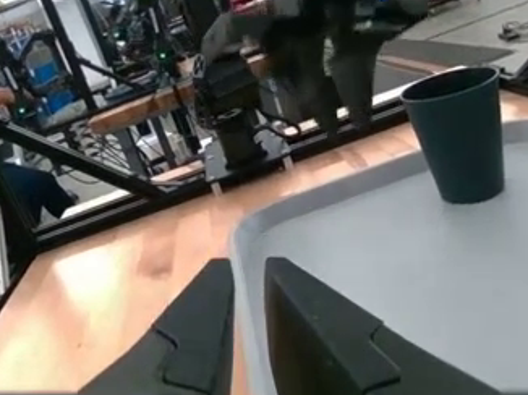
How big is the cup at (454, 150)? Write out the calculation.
True size ≈ 12.6 cm
Opposite edges: (449, 72), (458, 203)
Size in pixels = √((458 - 449)² + (203 - 72)²) = 131 px
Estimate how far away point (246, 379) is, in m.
0.355
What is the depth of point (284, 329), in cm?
9.1
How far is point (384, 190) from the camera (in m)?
0.555
